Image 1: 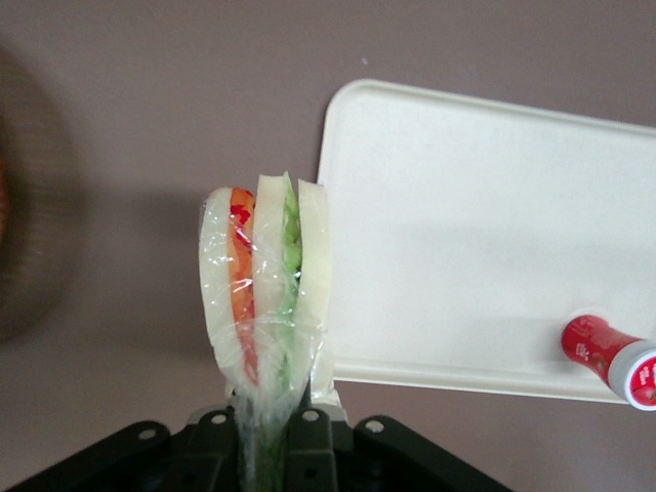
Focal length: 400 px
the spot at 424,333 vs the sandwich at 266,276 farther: The spot at 424,333
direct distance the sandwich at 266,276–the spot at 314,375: 41 mm
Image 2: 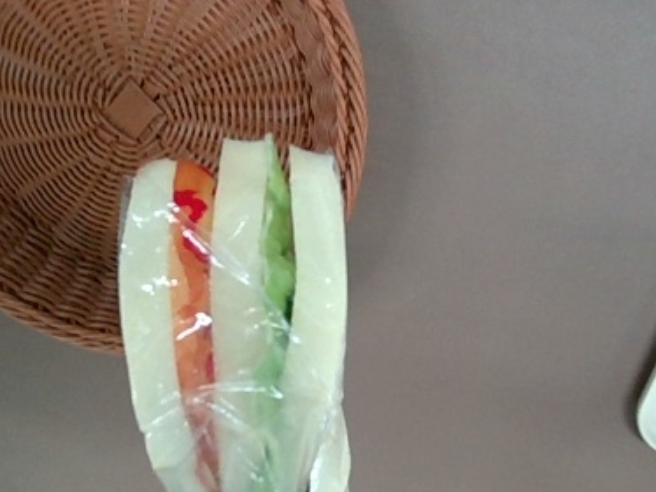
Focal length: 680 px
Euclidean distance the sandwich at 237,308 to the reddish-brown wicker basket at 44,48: 337 mm
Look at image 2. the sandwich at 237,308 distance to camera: 152 mm
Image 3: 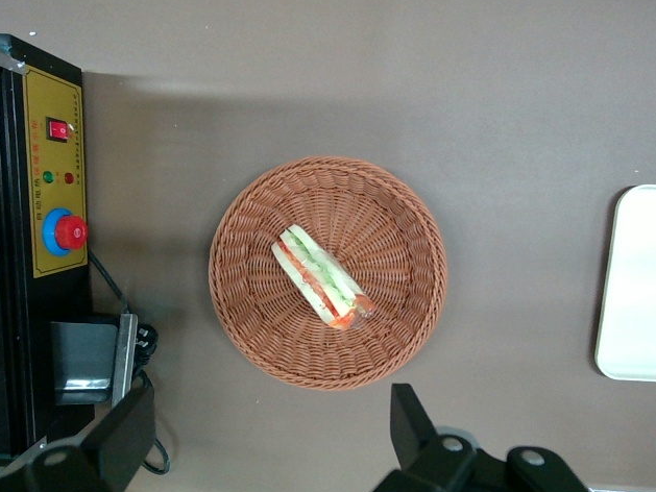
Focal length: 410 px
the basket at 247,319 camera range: 532 mm
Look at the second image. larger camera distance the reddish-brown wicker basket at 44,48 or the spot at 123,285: The reddish-brown wicker basket at 44,48
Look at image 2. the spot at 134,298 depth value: 153 mm
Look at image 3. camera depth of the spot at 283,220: 530 mm
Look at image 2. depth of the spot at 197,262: 157 mm
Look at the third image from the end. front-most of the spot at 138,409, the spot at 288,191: The spot at 288,191
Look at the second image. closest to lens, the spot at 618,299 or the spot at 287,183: The spot at 287,183
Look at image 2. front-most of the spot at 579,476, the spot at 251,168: The spot at 251,168
